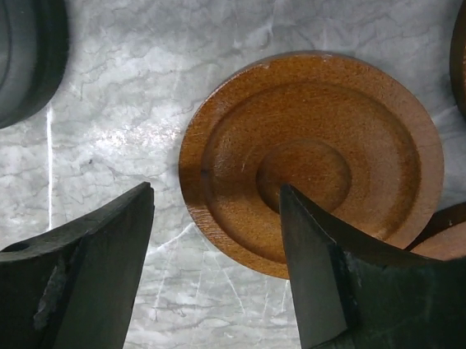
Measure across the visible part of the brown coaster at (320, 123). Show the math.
Physical span ≈ 10.6 cm
Opposite edges: (183, 192), (434, 127)
Span in pixels = √((434 - 183)² + (192 - 127)²) = 259 px
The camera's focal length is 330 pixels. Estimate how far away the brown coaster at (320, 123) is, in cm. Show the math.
Depth = focal length × physical span / span in pixels = 330 × 10.6 / 259 = 13.5 cm
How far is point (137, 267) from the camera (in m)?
0.123
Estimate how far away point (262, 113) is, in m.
0.132
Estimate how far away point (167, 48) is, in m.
0.137
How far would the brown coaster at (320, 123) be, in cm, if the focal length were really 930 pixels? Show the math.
Depth = focal length × physical span / span in pixels = 930 × 10.6 / 259 = 38.1 cm
